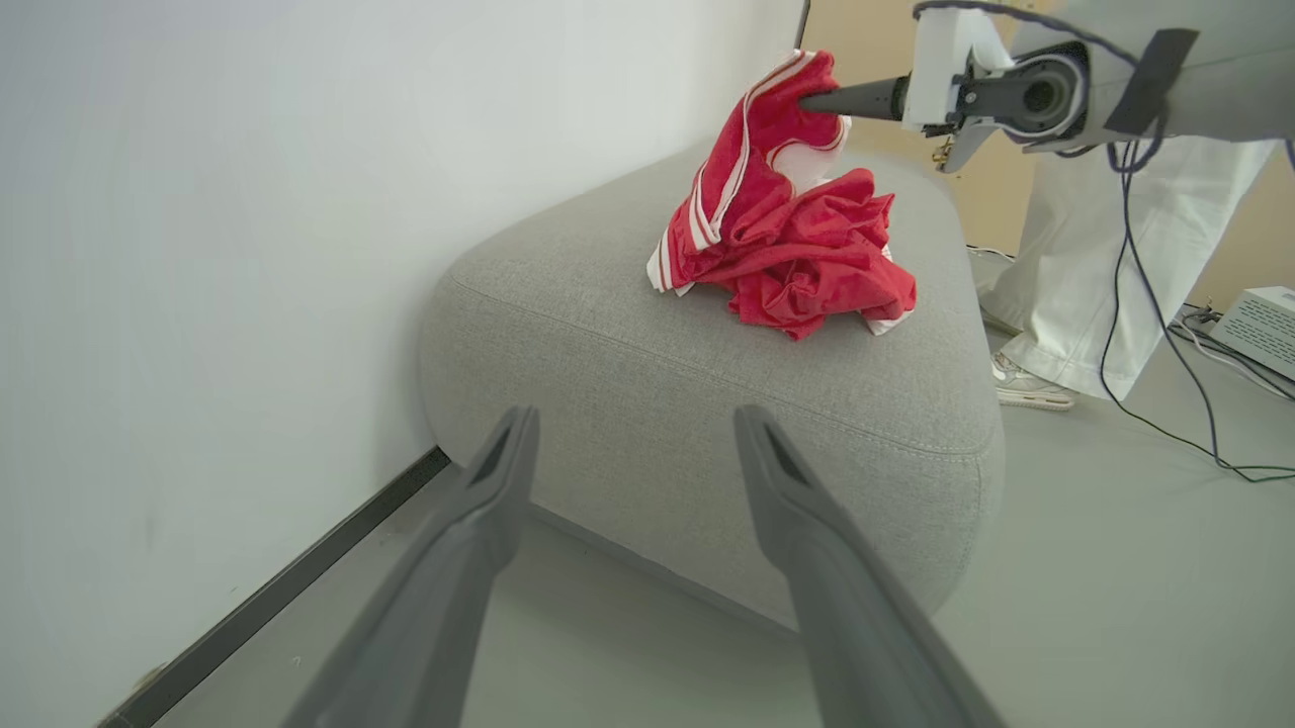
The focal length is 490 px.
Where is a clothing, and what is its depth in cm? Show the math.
Position in the image: (799, 252)
Edge pixels: (664, 231), (873, 178)
Size in pixels = sqrt((873 - 664)^2 + (231 - 178)^2) = 216 px
Physical size: about 16.4 cm
Distance from the camera = focal length * physical size / size in pixels = 490 * 16.4 / 216 = 37.2 cm
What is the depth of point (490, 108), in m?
0.53
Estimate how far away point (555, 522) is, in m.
0.58
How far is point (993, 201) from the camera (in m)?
1.66
